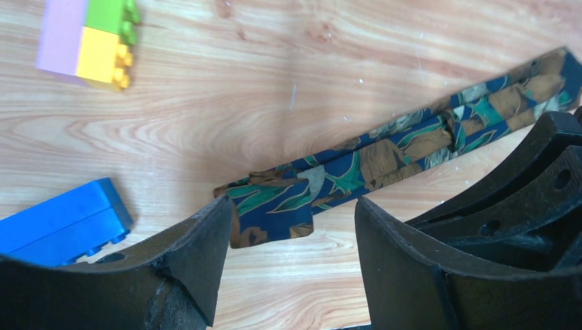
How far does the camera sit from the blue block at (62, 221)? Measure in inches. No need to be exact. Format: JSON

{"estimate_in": 7}

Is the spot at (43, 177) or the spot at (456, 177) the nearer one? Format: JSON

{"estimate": "spot at (43, 177)"}

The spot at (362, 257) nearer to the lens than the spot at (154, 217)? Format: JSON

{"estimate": true}

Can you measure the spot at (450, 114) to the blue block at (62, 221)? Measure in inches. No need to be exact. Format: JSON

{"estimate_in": 13}

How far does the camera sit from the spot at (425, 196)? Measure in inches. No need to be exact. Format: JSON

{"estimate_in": 12}

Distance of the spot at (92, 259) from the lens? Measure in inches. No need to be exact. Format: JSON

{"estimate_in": 8}

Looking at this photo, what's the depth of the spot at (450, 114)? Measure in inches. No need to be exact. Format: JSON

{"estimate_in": 12}

